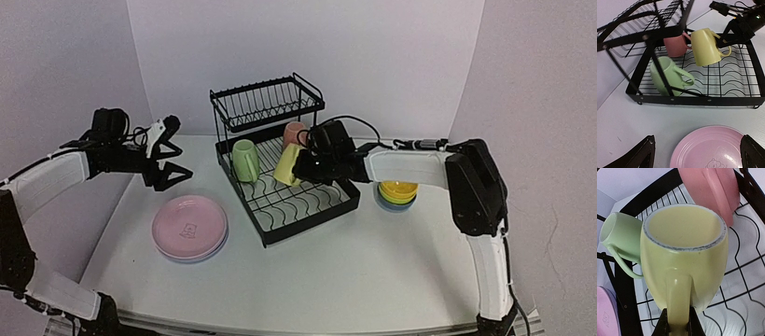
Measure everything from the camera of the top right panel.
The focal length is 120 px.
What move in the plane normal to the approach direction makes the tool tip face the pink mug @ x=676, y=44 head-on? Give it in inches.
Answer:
Needs 3.0 inches left and 1.4 inches up to point at the pink mug @ x=676, y=44.
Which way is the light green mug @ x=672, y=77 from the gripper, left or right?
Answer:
Left for the light green mug @ x=672, y=77.
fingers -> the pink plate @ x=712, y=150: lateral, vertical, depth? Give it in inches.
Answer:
Should be 1.3 inches right, 6.6 inches down and 3.7 inches forward.
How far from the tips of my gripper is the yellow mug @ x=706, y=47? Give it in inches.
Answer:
10.5 inches in a straight line.
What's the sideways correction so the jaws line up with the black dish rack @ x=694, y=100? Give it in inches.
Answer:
Something like 0.3 inches left.
